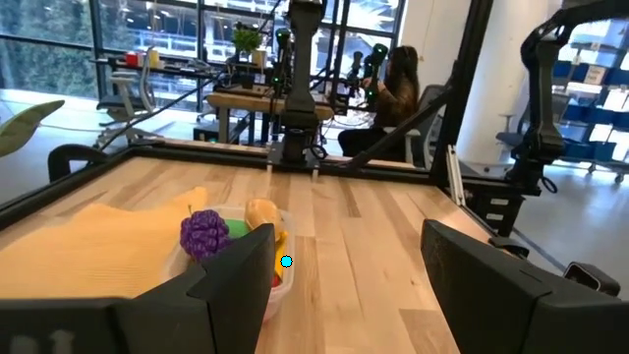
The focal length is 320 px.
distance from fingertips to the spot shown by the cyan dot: 248mm
